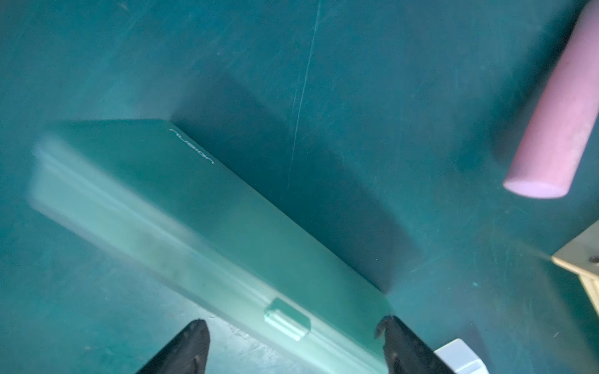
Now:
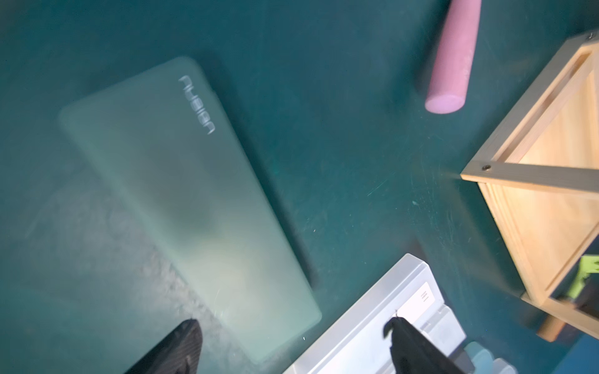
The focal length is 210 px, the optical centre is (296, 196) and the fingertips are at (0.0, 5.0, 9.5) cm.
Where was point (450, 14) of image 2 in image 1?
[559, 68]
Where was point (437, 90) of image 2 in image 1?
[525, 172]
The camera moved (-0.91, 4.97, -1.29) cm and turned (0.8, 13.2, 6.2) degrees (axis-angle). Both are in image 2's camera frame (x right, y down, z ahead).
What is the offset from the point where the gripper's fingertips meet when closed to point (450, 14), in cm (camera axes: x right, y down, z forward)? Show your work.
Same point in image 1: (559, 68)
Lens distortion: small, but non-square pixels can throw off triangulation
Estimated depth ≈ 15.3 cm
Right of the camera ≈ 11.2 cm
Down from the camera ≈ -12.5 cm
Offset = (right, down, depth) − fingertips = (11.2, -12.5, 15.3) − (0.0, 5.0, 9.5) = (11.2, -17.5, 5.8) cm
Would closing now pinch that exact spot? no
